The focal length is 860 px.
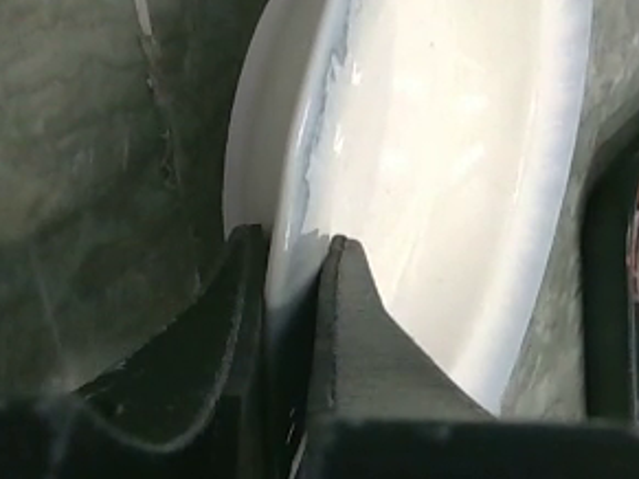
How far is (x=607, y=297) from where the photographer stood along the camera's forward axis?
386 millimetres

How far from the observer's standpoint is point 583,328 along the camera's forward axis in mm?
399

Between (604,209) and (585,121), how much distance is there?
4.0cm

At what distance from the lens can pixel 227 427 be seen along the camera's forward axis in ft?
0.240

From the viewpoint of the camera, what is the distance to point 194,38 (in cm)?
17.4

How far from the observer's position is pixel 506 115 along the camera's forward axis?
24.3cm

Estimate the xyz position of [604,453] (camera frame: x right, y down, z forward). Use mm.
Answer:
(11, 8, 33)

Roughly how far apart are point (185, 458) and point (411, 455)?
0.014 metres

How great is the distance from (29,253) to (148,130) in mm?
34

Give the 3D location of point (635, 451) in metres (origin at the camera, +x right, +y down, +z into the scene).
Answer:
(0.012, 0.008, 0.033)

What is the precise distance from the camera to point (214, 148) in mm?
183

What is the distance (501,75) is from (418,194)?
0.136 feet

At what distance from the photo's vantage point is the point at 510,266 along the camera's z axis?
0.253m

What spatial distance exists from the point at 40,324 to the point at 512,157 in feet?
0.482

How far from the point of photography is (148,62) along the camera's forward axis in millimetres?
164

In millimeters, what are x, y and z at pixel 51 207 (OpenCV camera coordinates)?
(-47, -6, 151)

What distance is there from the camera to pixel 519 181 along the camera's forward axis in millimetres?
252

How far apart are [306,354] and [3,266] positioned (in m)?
0.074
